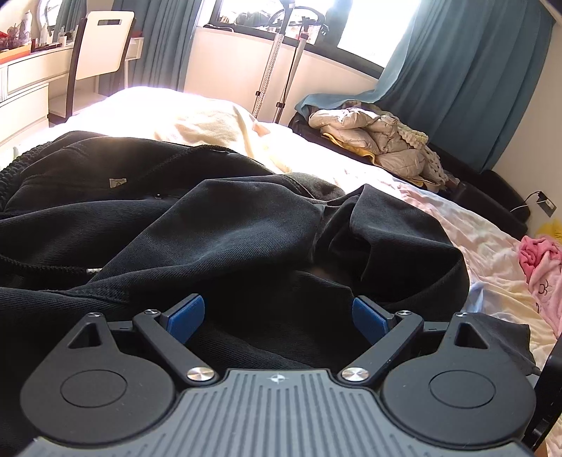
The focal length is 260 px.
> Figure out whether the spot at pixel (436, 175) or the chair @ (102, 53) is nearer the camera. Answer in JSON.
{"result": "chair @ (102, 53)"}
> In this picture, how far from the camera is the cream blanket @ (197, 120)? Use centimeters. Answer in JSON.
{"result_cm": 45}
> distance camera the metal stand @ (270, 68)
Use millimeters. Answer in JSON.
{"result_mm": 1189}
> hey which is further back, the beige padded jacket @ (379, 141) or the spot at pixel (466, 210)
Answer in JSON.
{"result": "beige padded jacket @ (379, 141)"}
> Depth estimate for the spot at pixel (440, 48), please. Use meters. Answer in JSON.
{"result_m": 1.10}
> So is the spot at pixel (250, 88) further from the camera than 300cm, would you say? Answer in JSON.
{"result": false}
